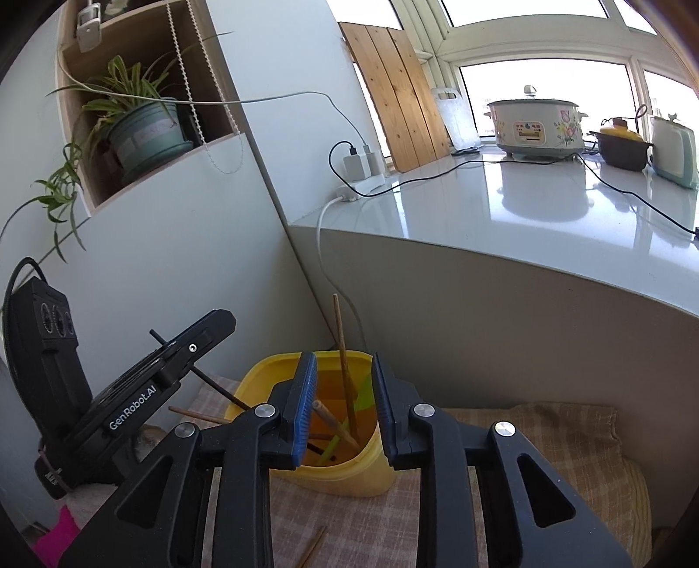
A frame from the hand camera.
Looking at this photo, what's the depth of the checked cloth @ 546,441? Answer in a sentence. Answer: Relative to the camera, the checked cloth @ 546,441 sits at a depth of 198 millimeters.
Depth to the spot at pixel 510,182, please. Answer in a sentence. Answer: The spot at pixel 510,182 is at a depth of 365 millimeters.
Estimate the distance between the camera and the white ledge @ 524,210. Answer in a sentence. Answer: From the lens, the white ledge @ 524,210 is about 264 millimeters away.
What's the straight distance from the checked cloth @ 546,441 over to the white ledge @ 524,210? Answer in a sentence. Answer: The direct distance between the checked cloth @ 546,441 and the white ledge @ 524,210 works out to 273 millimeters.
Which is further off, the spot at pixel 377,153 or the spot at pixel 136,158? Answer in a sentence. Answer: Seen from the camera, of the spot at pixel 377,153 and the spot at pixel 136,158 the further one is the spot at pixel 377,153.
camera to the spot at pixel 282,344 distance pls
Answer in a sentence. Answer: The distance from the camera to the spot at pixel 282,344 is 560 millimeters.
